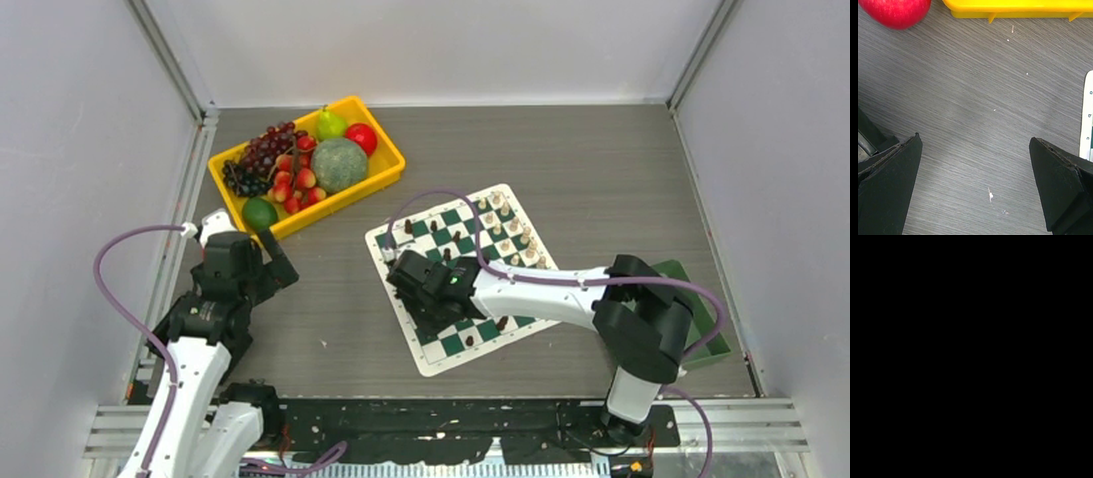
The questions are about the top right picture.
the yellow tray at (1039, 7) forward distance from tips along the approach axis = 15.2 cm.
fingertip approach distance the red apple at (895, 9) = 12.0 cm.
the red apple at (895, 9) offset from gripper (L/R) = Left by 8.0 cm.
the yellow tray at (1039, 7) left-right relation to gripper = Right.
